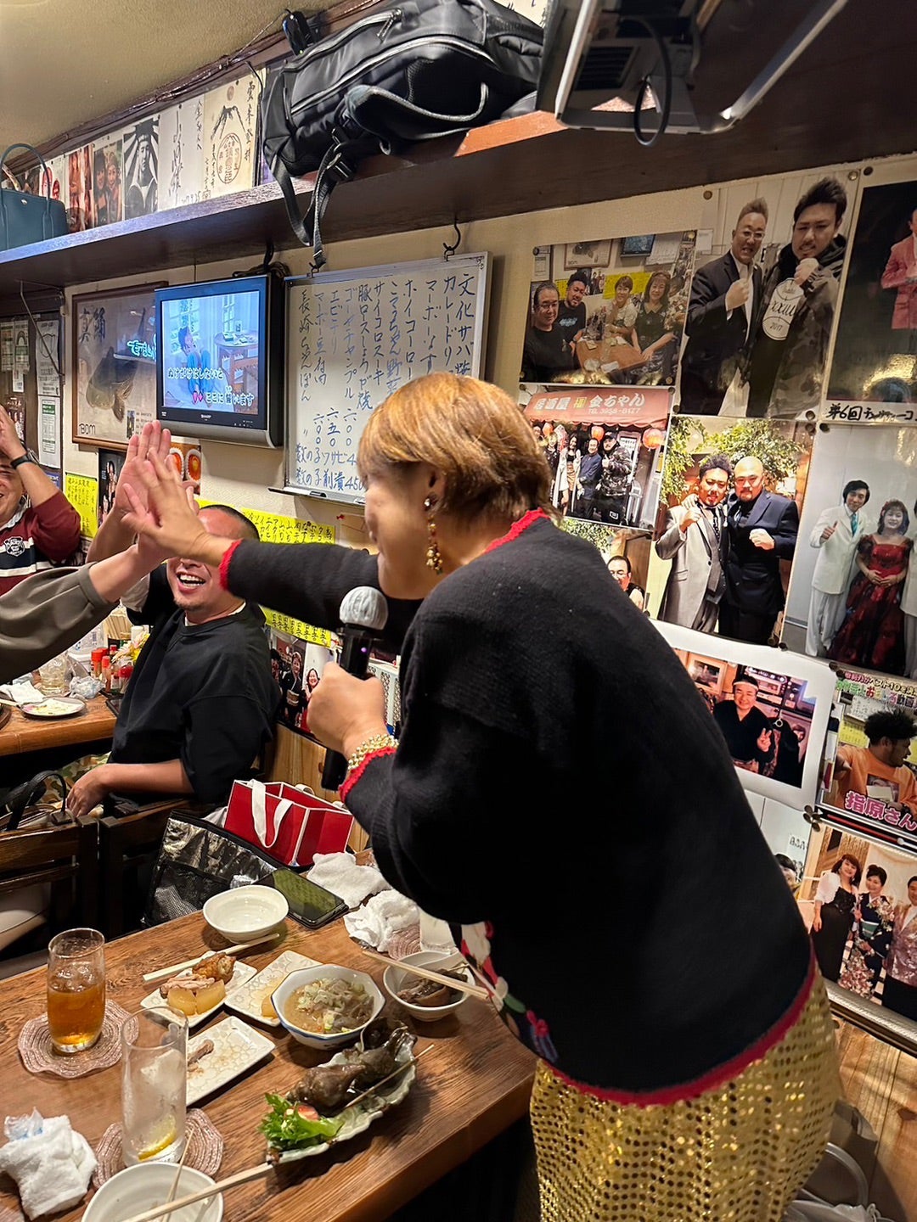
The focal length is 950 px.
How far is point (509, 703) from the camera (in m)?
0.83
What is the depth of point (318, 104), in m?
1.33
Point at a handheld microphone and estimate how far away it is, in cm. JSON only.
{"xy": [356, 657], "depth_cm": 110.5}
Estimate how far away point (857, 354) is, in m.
1.22
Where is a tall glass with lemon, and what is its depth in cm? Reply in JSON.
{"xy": [153, 1085], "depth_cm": 100.5}
